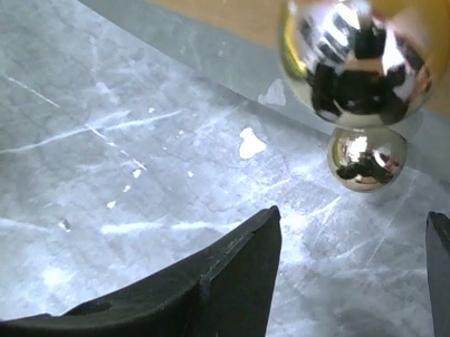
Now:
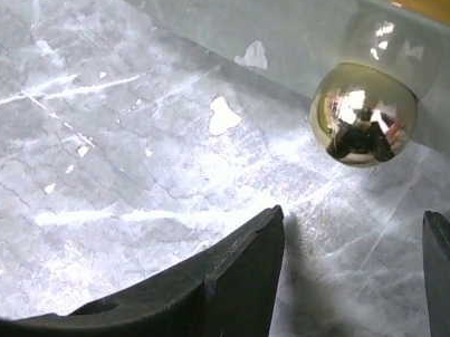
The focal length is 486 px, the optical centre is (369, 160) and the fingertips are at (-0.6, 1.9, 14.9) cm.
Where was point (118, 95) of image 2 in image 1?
[165, 127]
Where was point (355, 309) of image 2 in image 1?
[361, 300]
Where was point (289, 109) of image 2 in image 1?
[305, 137]
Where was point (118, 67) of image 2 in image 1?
[164, 103]
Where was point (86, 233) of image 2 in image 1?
[142, 241]
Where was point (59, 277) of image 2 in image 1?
[121, 276]
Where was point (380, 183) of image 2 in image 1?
[380, 197]
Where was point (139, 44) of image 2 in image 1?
[180, 83]
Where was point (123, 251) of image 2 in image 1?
[172, 255]
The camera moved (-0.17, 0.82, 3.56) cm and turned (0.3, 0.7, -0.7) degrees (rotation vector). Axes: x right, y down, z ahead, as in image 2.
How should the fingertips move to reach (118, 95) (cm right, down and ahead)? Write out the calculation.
Same point in image 1: (165, 127)
Lens distortion: small
With the camera's turn undone = (165, 127) rotated by (-0.3, -0.7, 0.7) degrees = (158, 127)
Disparity in x = 158 − 118 = 40 px
Pixels from centre = 158 − 369 = -211 px
Depth = (focal length × move right − pixels from centre × move ahead) ÷ disparity = (486 × (-0.17) − (-211) × 3.56) ÷ 40 = (-82.62 − (-751.16)) ÷ 40 = 668.54 ÷ 40 = 16.7 cm
Right of the camera = (x − centre x) × depth ÷ focal length = (118 − 369) × 16.7 ÷ 486 = -8.6 cm
Down from the camera = (y − centre y) × depth ÷ focal length = (95 − 160) × 16.7 ÷ 486 = -2.2 cm
From the fingertips = (right, down, depth) − fingertips = (-8.6, -2.2, 16.7) − (-0.6, 1.9, 14.9) = (-8.0, -4.1, 1.8) cm
Between the fingers? no
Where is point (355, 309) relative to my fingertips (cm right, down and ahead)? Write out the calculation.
Same point in image 1: (361, 300)
Lens distortion: small
With the camera's turn undone = (361, 300) rotated by (-0.3, -0.7, 0.7) degrees = (353, 303)
Disparity in y = 303 − 309 = -6 px, too small to triangulate
Estimated depth ≈ 15.3 cm
Right of the camera = (x − centre x) × depth ÷ focal length = (355 − 369) × 15.3 ÷ 486 = -0.4 cm
Down from the camera = (y − centre y) × depth ÷ focal length = (309 − 160) × 15.3 ÷ 486 = 4.7 cm
From the fingertips = (right, down, depth) − fingertips = (-0.4, 4.7, 15.3) − (-0.6, 1.9, 14.9) = (0.2, 2.8, 0.4) cm
Between the fingers? no
